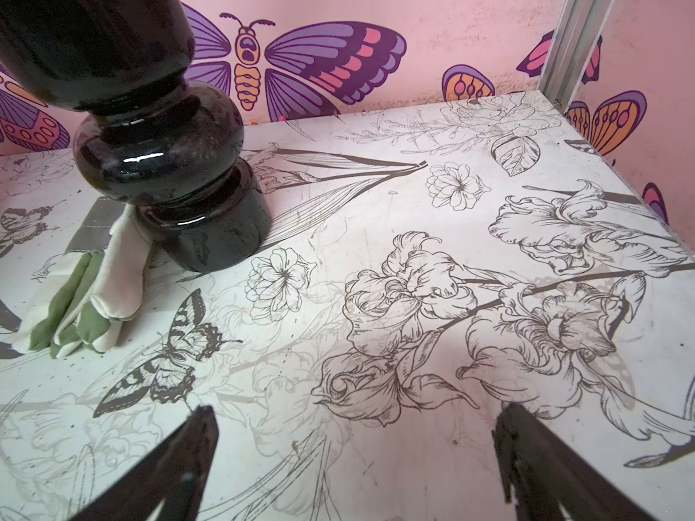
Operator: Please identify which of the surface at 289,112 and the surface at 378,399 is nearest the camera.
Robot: the surface at 378,399
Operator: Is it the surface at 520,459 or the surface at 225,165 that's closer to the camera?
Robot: the surface at 520,459
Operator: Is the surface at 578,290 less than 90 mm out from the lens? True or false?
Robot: false
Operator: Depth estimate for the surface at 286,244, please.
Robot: 254 mm
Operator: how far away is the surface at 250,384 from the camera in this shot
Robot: 186 mm
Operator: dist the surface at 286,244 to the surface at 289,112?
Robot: 258 mm
